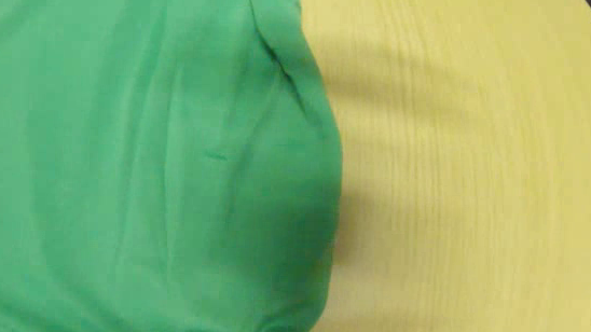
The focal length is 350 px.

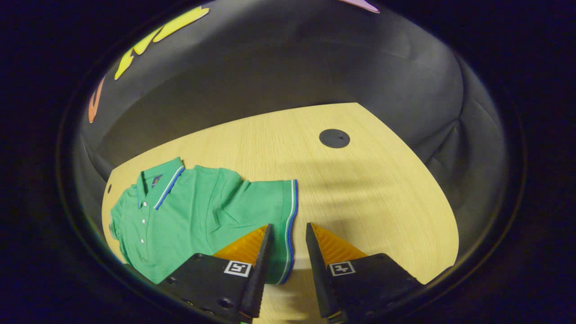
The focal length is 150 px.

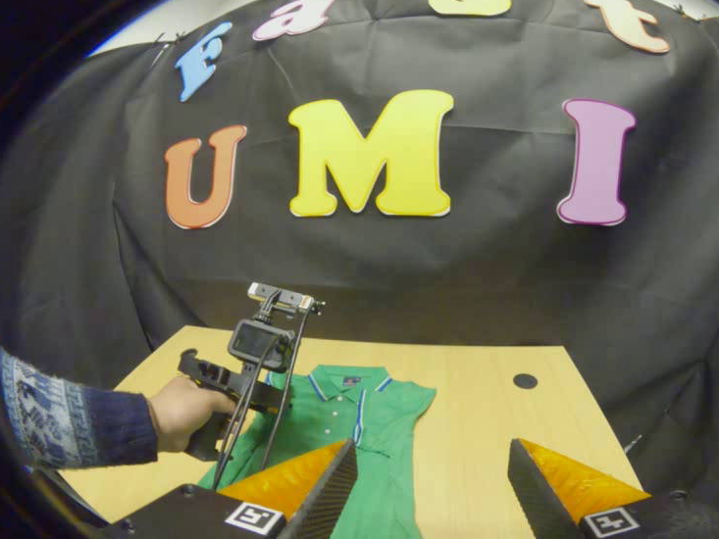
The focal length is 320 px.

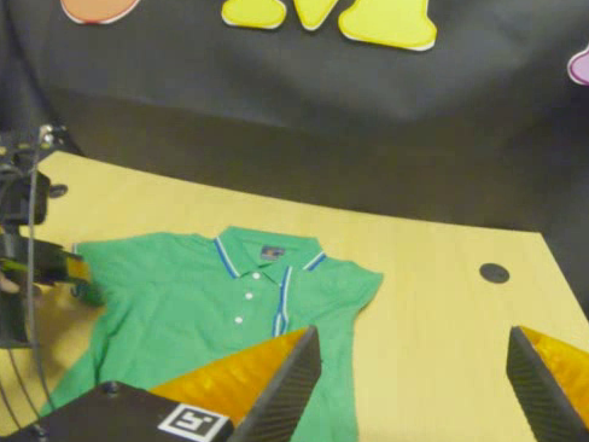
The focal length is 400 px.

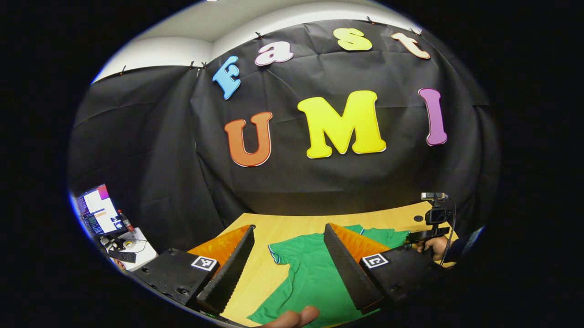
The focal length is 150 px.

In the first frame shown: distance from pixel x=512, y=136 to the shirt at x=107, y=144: 21.4 cm.
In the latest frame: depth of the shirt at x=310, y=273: 33.4 cm.
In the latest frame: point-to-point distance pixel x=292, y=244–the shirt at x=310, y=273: 17.2 cm.
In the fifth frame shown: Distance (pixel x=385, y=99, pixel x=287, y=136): 48.6 cm.
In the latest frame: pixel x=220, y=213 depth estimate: 90.1 cm.
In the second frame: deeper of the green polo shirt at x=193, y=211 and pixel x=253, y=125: Pixel x=253, y=125.
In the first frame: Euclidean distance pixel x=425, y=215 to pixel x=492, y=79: 11.3 cm.
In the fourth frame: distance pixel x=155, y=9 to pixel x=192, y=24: 9.4 cm.
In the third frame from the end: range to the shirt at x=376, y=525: 26.9 cm.
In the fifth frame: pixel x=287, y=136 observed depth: 64.8 cm.
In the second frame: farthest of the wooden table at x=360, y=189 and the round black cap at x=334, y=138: The round black cap.
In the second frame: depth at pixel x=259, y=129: 27.8 cm.
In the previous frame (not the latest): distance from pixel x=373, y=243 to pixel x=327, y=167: 16.8 cm.
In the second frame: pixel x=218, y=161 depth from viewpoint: 22.8 cm.
